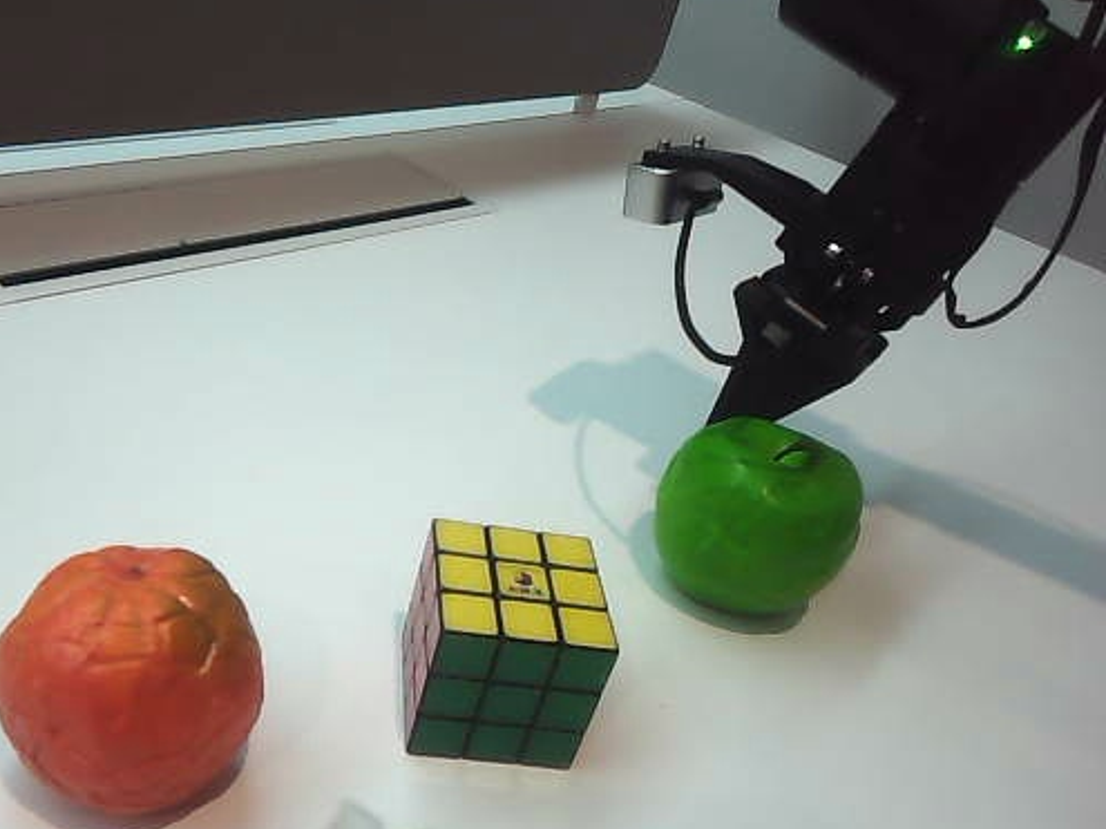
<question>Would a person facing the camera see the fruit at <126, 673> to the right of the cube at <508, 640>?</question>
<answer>Yes</answer>
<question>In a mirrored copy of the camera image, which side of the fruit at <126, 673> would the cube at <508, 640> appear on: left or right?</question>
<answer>Left</answer>
